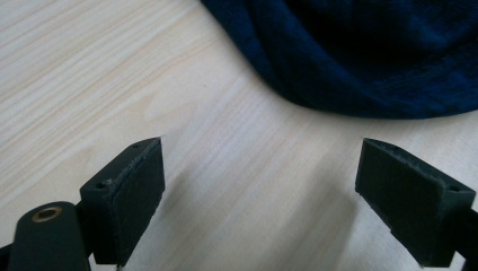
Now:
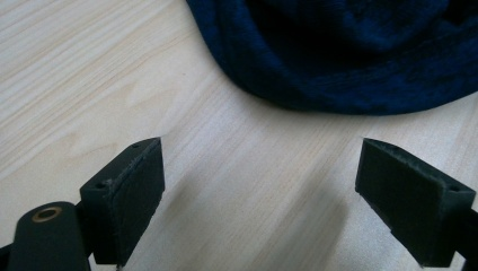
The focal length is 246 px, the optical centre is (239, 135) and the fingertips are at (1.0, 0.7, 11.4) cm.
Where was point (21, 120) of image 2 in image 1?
[36, 133]
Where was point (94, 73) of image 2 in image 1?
[110, 84]
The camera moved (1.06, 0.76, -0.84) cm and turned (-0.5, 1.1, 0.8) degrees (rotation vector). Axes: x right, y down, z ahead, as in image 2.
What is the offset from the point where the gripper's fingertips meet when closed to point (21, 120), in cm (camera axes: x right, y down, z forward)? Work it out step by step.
In image 1: (36, 133)
Lens distortion: small
With the camera's turn undone = (36, 133) rotated by (0.5, -1.1, -0.8) degrees = (28, 134)
Disparity in y = 134 − 120 = 14 px
Pixels from centre = 134 − 135 = -1 px
Depth = (focal length × move down − pixels from centre × move ahead) / disparity = (246 × 0.76 − (-1) × (-0.84)) / 14 = (186.96 − 0.84) / 14 = 186.12 / 14 = 13.3 cm
Right of the camera = (x − centre x) × depth / focal length = (21 − 239) × 13.3 / 246 = -11.8 cm
Down from the camera = (y − centre y) × depth / focal length = (120 − 135) × 13.3 / 246 = -0.8 cm
Offset = (right, down, depth) − fingertips = (-11.8, -0.8, 13.3) − (1.0, 0.7, 11.4) = (-12.8, -1.5, 1.9) cm
Would the fingertips close on that exact spot? no
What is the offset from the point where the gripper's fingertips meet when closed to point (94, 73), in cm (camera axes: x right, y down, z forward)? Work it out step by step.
In image 1: (110, 84)
Lens distortion: small
With the camera's turn undone = (110, 84) rotated by (0.5, -1.1, -0.8) degrees = (103, 83)
Disparity in y = 83 − 73 = 10 px
Pixels from centre = 83 − 135 = -52 px
Depth = (focal length × move down − pixels from centre × move ahead) / disparity = (246 × 0.76 − (-52) × (-0.84)) / 10 = (186.96 − 43.68) / 10 = 143.28 / 10 = 14.3 cm
Right of the camera = (x − centre x) × depth / focal length = (94 − 239) × 14.3 / 246 = -8.4 cm
Down from the camera = (y − centre y) × depth / focal length = (73 − 135) × 14.3 / 246 = -3.6 cm
Offset = (right, down, depth) − fingertips = (-8.4, -3.6, 14.3) − (1.0, 0.7, 11.4) = (-9.4, -4.3, 2.9) cm
Would the fingertips close on that exact spot? no
